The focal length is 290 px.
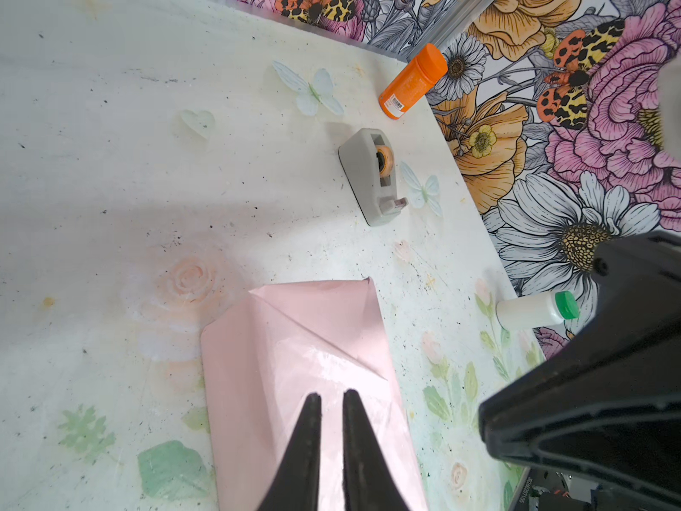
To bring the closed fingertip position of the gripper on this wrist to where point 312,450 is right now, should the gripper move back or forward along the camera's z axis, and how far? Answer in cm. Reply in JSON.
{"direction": "back", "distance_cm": 2.5}

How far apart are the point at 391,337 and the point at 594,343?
269mm

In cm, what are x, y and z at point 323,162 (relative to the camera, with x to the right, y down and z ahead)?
(-2.4, -11.7, 38.3)

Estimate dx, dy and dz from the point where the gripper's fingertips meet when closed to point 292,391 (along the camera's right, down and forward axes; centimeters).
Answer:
(-1.9, 1.0, 3.7)

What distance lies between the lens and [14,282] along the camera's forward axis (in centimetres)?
18.2

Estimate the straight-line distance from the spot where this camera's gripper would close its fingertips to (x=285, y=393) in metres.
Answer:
0.043

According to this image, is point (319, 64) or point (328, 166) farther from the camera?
point (319, 64)

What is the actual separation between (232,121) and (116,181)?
13.5 cm

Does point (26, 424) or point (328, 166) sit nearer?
point (26, 424)

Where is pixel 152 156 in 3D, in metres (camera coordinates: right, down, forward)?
(-0.172, -0.085, 0.256)

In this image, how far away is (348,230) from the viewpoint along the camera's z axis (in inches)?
14.64

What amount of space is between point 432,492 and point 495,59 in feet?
2.337

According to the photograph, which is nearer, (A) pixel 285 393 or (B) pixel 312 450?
(B) pixel 312 450

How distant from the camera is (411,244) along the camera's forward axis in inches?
17.41

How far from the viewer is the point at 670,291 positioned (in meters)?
0.099

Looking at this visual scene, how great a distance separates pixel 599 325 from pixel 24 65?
398 mm

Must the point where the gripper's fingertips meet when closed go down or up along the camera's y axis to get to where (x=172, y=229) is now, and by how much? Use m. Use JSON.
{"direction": "up", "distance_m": 0.070}

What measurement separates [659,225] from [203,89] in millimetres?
713

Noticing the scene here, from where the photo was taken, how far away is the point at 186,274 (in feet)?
0.799

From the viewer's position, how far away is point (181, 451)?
0.208 m

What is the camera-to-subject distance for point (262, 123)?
1.123ft

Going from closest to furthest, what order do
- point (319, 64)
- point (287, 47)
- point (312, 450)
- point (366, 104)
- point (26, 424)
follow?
point (312, 450)
point (26, 424)
point (287, 47)
point (319, 64)
point (366, 104)

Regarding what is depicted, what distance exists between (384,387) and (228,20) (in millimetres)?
444

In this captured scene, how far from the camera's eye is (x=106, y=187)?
0.747 ft

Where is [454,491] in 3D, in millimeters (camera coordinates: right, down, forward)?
(132, 256, 346)

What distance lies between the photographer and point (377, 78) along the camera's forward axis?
538 mm

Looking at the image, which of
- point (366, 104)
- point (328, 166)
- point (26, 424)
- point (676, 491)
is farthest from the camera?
point (366, 104)
